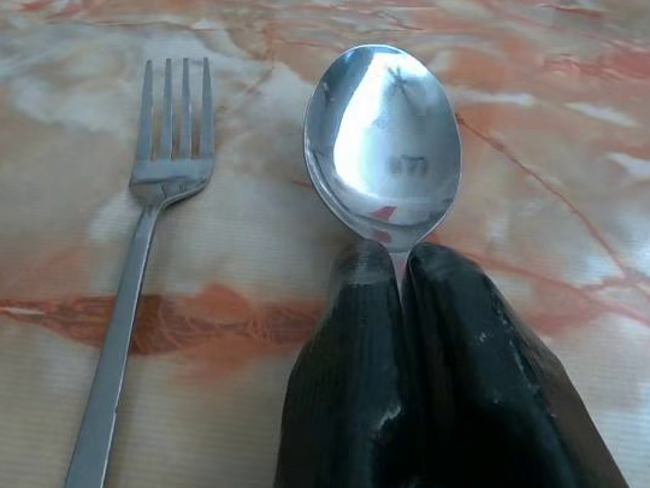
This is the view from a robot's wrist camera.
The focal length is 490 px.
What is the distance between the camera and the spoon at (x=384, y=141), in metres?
0.128 m
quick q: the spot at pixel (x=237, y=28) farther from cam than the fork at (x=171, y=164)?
yes
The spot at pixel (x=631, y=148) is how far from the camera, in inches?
5.8 in
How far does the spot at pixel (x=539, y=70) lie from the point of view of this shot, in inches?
7.0 in
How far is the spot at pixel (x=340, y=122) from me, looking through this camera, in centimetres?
12.7 cm
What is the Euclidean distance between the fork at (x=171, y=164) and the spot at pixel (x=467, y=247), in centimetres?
8.8 cm
